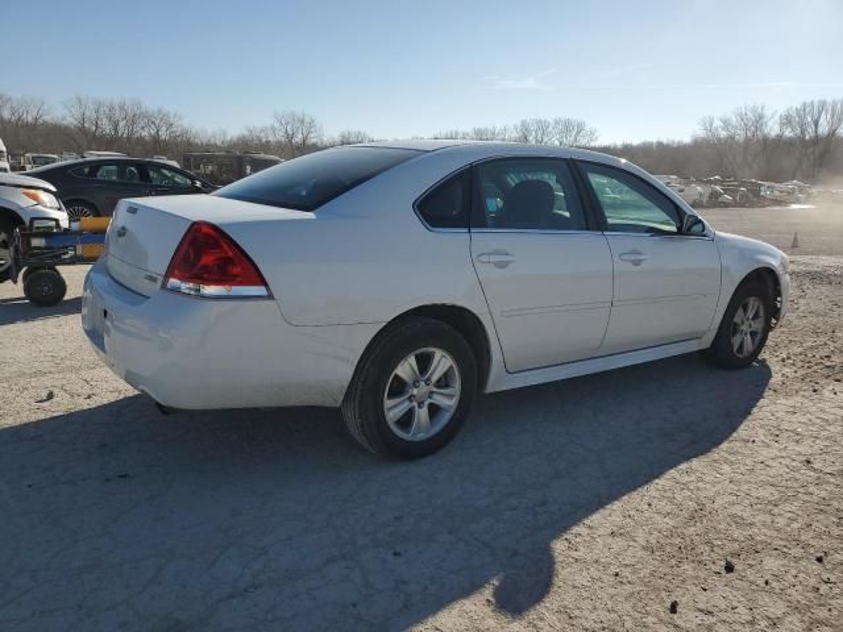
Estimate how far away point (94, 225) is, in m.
7.262
